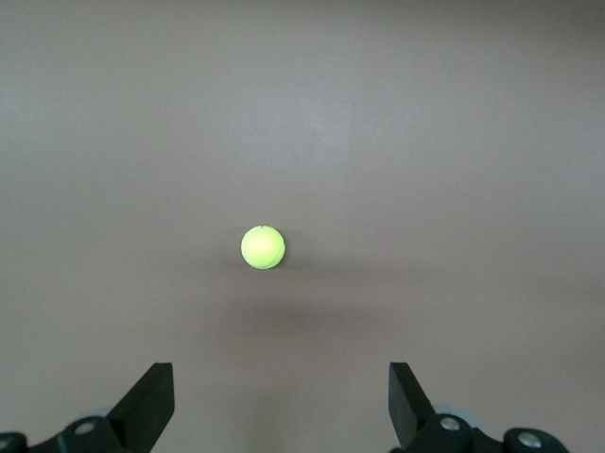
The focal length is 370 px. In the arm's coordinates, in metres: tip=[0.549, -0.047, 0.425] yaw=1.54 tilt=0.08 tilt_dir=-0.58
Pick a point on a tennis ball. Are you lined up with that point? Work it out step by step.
Tennis ball: at (263, 245)
Going straight down, the gripper lands at: (310, 227)
Error right in the picture: about -0.068 m
Error up in the picture: about -0.019 m
Picture right, in the arm's axes = (cos(yaw), sin(yaw)) = (cos(1.54), sin(1.54)) = (0.031, 1.000)
Picture up, in the arm's axes = (-sin(yaw), cos(yaw)) = (-1.000, 0.031)
Move = error right * picture right + error up * picture up = -0.068 * (0.031, 1.000) + (-0.019) * (-1.000, 0.031) = (0.017, -0.069) m
New position = tip + move = (0.549, -0.047) + (0.017, -0.069) = (0.566, -0.116) m
Length of the move = sqrt(0.017^2 + (-0.069)^2) = 0.071 m
Lined up (within 0.02 m)? 0.071 >= 0.02, so no
